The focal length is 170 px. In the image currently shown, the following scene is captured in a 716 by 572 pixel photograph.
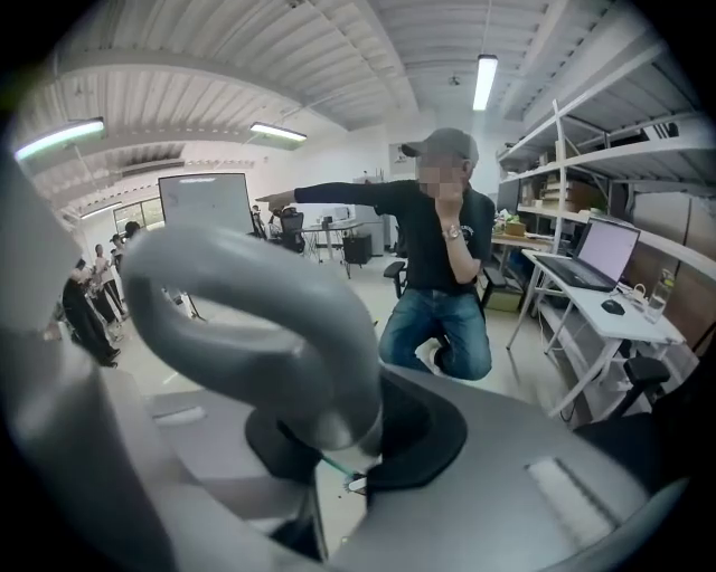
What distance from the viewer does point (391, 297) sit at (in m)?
1.891

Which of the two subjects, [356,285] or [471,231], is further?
[356,285]

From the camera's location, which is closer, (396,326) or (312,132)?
(396,326)

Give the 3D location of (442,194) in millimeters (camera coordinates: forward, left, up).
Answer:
(491, -271, 290)

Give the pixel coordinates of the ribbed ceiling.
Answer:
[336,45]

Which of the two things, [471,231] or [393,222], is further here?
[393,222]

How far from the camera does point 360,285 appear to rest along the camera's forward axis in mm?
2240

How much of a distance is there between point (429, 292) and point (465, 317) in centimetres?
20.5

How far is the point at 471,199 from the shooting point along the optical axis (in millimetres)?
555

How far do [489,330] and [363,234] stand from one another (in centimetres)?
257.3

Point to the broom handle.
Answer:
(252,307)

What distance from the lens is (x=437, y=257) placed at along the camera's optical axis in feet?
2.214

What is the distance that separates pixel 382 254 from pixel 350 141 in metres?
2.573

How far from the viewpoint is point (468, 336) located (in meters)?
0.579

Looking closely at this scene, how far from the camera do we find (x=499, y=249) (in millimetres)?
2458

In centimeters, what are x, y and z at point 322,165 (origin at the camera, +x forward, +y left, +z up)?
(349.0, 89.3, 276.4)

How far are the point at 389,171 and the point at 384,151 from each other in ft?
1.447

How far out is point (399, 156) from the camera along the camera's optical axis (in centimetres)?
269.8

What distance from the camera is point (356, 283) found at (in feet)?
7.582
